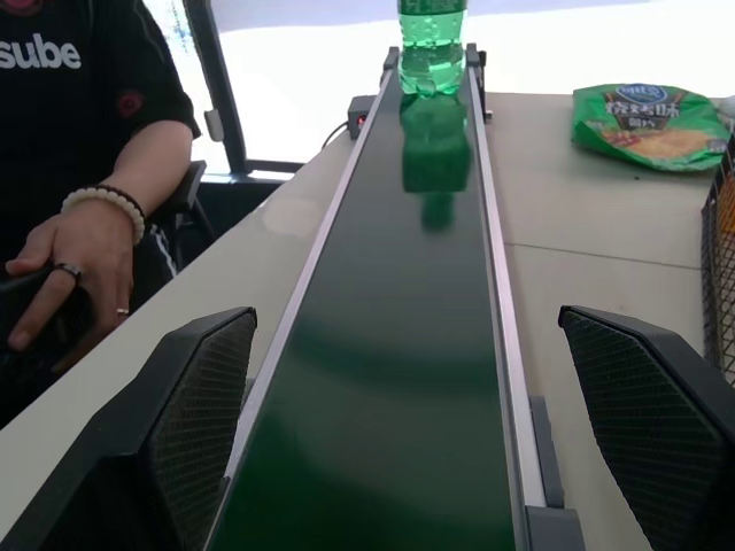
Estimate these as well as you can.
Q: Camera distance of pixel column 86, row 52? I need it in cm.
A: about 54 centimeters
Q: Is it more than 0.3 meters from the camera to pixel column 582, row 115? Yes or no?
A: yes
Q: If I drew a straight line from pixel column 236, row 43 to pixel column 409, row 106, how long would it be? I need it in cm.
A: about 73 centimeters
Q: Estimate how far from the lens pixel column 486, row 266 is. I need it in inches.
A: about 8 inches
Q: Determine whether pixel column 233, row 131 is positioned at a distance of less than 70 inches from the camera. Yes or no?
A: yes
